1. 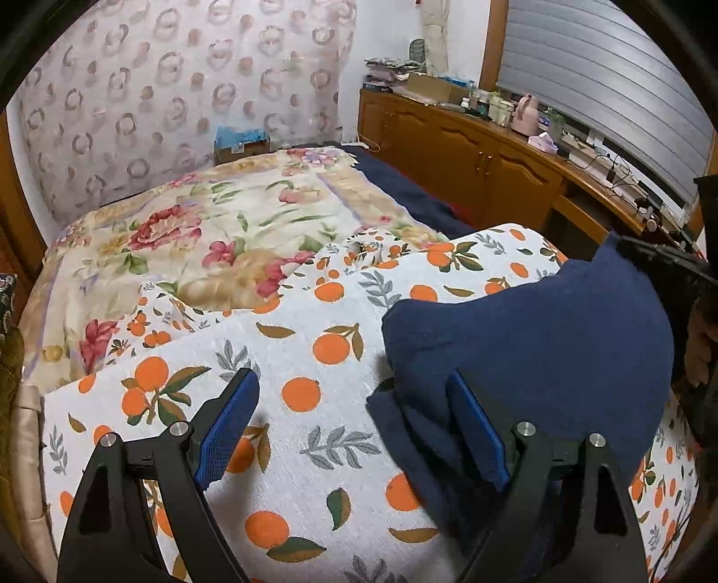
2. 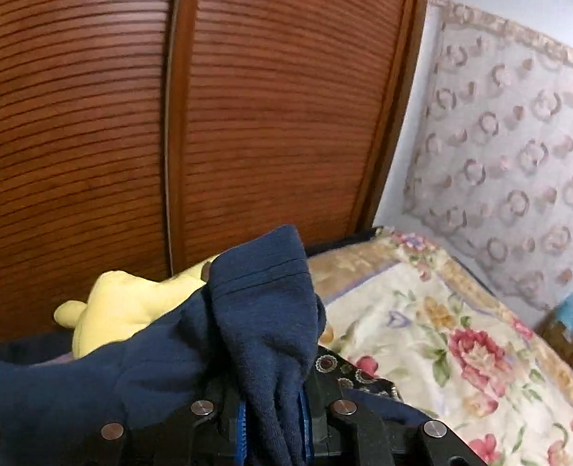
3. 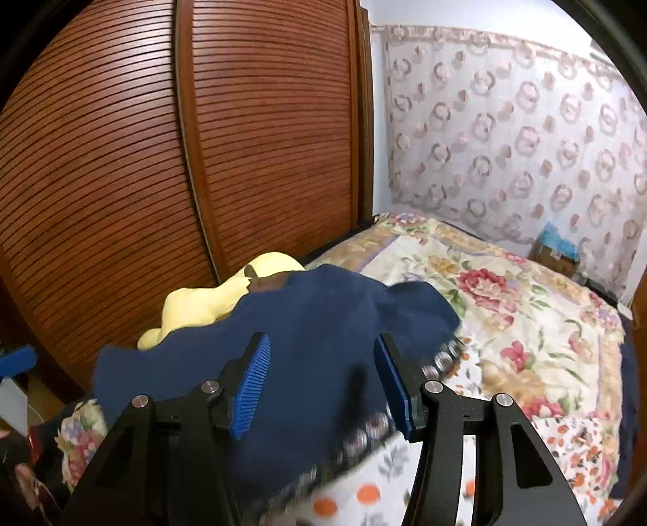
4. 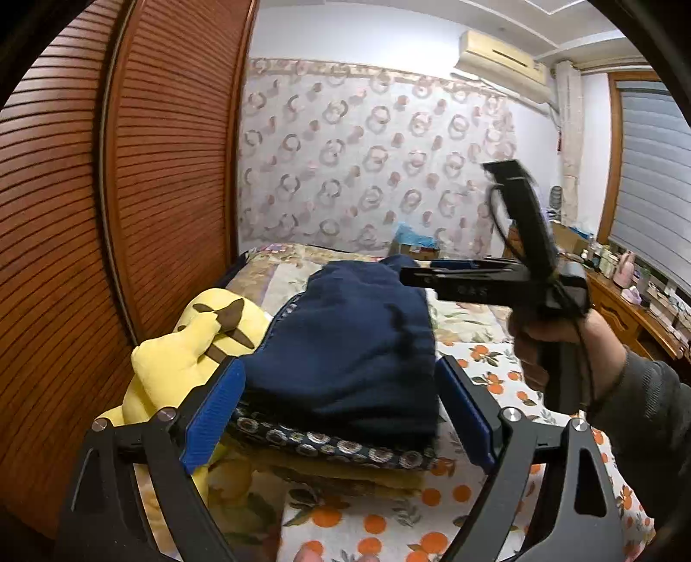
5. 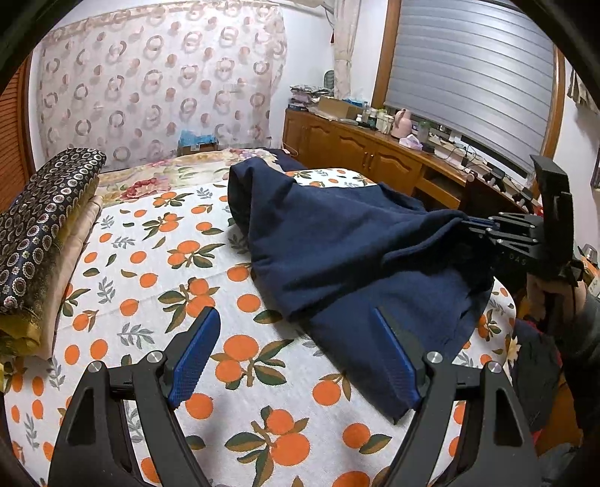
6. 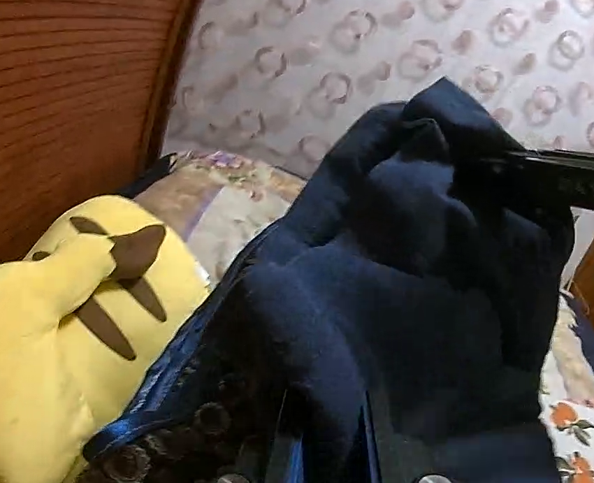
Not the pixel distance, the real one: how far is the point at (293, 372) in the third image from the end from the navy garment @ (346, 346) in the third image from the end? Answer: 4.8cm
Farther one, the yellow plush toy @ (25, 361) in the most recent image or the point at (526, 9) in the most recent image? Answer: the point at (526, 9) in the most recent image
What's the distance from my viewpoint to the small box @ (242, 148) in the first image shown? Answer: 129.2cm
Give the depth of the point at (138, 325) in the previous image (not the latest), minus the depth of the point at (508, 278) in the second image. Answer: -89.6cm
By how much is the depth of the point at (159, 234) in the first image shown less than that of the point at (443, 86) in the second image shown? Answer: 48.4cm
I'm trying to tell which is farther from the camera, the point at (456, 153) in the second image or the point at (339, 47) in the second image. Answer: the point at (456, 153) in the second image
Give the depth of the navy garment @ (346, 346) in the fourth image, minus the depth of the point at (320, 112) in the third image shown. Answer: -60.8cm
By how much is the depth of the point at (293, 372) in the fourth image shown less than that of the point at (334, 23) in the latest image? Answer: 156.8cm
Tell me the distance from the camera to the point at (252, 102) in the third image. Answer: 61.5cm
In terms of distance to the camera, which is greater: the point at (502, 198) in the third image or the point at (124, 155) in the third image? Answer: the point at (502, 198) in the third image
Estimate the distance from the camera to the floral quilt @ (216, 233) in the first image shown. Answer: 64.8cm
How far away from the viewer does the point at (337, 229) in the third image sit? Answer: 119.3cm
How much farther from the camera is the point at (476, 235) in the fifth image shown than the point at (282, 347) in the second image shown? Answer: 11.3cm
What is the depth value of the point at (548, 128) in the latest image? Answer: 176.6cm
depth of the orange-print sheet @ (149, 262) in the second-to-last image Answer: 21.0cm
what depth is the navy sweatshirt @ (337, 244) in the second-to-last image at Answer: 21.8cm
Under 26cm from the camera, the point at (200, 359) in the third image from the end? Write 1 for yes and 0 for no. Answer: 0
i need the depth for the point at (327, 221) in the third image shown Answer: 110.8cm
